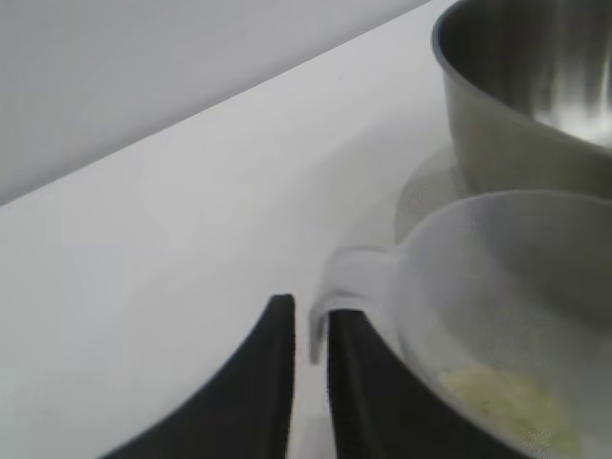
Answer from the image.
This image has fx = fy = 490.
I'd like to know which is nearer the camera: the surface at x=94, y=25 or the surface at x=214, y=97. -> From the camera's viewpoint, the closer of the surface at x=94, y=25 and the surface at x=214, y=97 is the surface at x=94, y=25.
Based on this photo, what's the distance between the surface at x=122, y=83 and the surface at x=214, y=97? -> Between the surface at x=122, y=83 and the surface at x=214, y=97, the distance is 0.073 m.
Is the distance from the camera to the surface at x=122, y=83 greater than the distance to the surface at x=36, y=308? Write 1 for yes and 0 for no. -> 1
